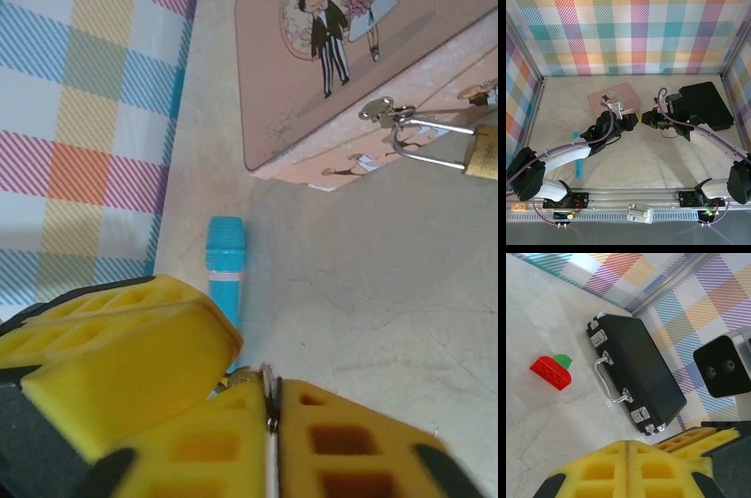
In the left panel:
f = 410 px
Aligning the TCP with the light-blue stick at <224, 264> requires a shift to the left.
I need to move sideways to line up with the thin silver key at <269, 386>, and the move is 0.1 centimetres to the left.
To line the gripper up with the thin silver key at <269, 386> in its own frame, it must move 0.9 centimetres up.
Along the gripper's pointing direction, the pink tin at <355, 83> lies ahead of the fingertips by 19.0 centimetres.
The straight-line distance between the gripper tips and the brass padlock at <490, 154> is 21.5 centimetres.
To be in line with the pink tin at <355, 83>, the fingertips should slide 4.9 centimetres to the right.
The forward offset of the light-blue stick at <224, 264> from the gripper's fingertips along the gripper's axis is 32.0 centimetres.
